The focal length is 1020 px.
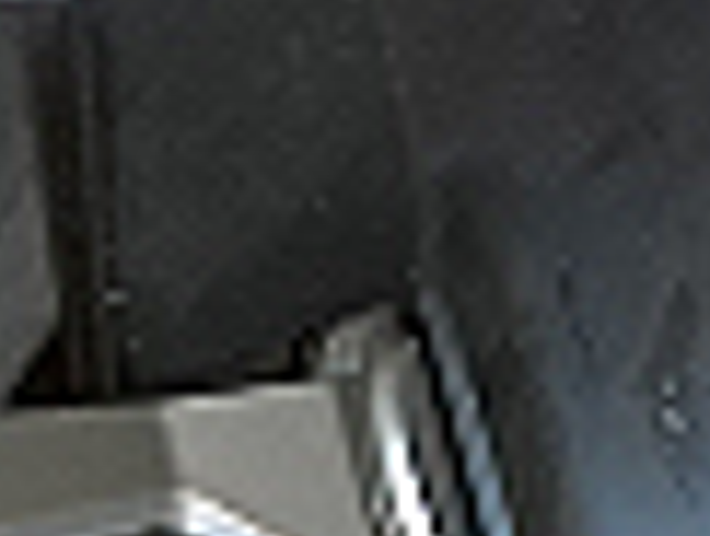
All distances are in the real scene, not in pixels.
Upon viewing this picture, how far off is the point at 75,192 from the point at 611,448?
0.306 metres

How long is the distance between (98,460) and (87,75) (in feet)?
1.232

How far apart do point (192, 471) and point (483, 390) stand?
171 mm

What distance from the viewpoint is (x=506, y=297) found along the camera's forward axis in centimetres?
41.4

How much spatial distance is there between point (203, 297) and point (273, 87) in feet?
0.362

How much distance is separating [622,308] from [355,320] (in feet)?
0.351

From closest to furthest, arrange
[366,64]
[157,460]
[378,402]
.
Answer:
[157,460]
[378,402]
[366,64]

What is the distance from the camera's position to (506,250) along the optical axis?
41.9cm

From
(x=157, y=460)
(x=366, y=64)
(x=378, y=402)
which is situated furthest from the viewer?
(x=366, y=64)

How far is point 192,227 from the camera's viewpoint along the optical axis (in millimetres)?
520

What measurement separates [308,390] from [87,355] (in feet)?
0.728

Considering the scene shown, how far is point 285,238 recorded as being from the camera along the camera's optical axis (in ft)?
1.621

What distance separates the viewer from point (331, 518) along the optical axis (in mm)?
307

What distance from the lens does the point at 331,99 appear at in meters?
0.506

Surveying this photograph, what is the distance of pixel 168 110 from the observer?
21.62 inches

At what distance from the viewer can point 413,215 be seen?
468 millimetres

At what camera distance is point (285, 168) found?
1.660 ft

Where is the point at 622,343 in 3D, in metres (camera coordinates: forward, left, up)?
(0.391, -0.106, -0.030)

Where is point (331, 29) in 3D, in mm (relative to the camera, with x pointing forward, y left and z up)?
(518, 10, 116)

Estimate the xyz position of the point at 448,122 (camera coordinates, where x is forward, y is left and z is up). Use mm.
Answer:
(443, -41, 62)

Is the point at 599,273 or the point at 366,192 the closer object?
the point at 599,273

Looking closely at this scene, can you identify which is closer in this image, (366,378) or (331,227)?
(366,378)
